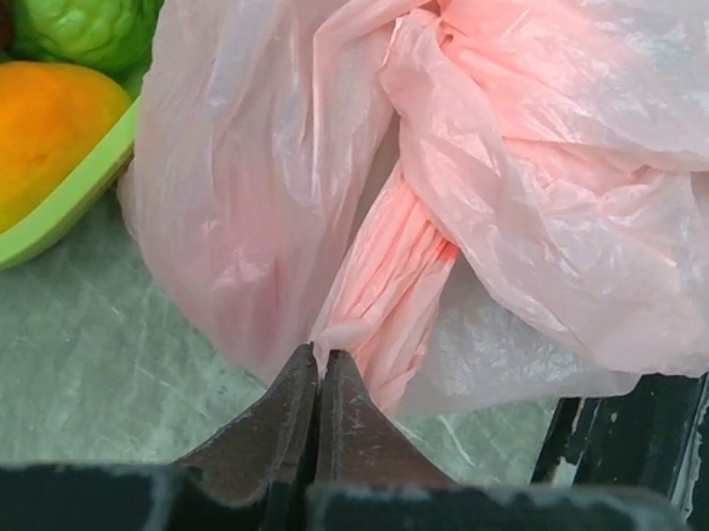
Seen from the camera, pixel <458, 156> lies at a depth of 5.8 inches.
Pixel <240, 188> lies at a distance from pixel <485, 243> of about 2.6 inches.
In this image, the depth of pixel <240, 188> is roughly 6.5 inches.
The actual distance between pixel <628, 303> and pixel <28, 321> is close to 9.2 inches.
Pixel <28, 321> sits 10.4 inches from the camera.
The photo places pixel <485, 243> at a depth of 5.8 inches.
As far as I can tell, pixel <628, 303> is 5.9 inches from the camera.
